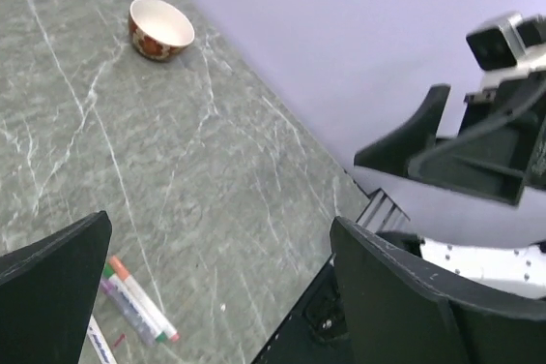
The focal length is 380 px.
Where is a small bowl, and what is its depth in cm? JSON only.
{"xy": [162, 26], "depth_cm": 68.0}
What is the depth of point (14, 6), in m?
0.582
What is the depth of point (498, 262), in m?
0.510
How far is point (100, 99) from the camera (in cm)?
57.0
